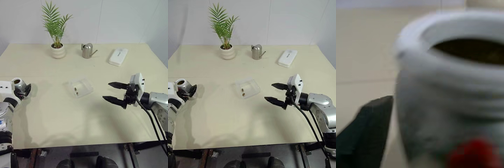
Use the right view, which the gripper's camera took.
1. Estimate the distance between the camera and the point at [364, 123]. Measure in inches.
2.6 inches.
2. Looking at this photo, what's the depth of the point at [366, 118]? Measure in inches.
2.7 inches.
3. Depth of the point at [490, 5] from the viewer? Measure in inches.
14.7 inches.
4. For this image, determine the depth of the point at [489, 3]. Measure in inches.
14.7 inches.
5. Estimate, in the real 3D scene, the distance from the point at [366, 118] to the point at [489, 3]. Measure in inches.
15.7 inches.
